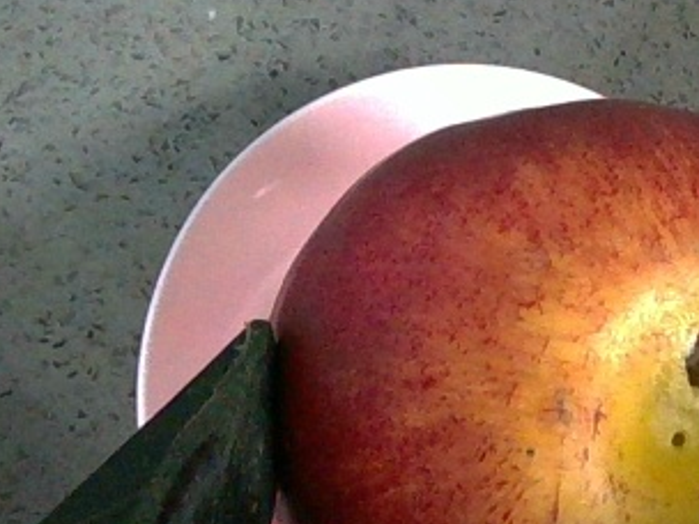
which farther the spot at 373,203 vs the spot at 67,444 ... the spot at 67,444
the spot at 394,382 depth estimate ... 3.4 inches
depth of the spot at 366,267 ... 3.7 inches
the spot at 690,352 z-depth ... 3.3 inches
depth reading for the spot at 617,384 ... 3.2 inches
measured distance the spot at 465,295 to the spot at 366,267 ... 0.5 inches
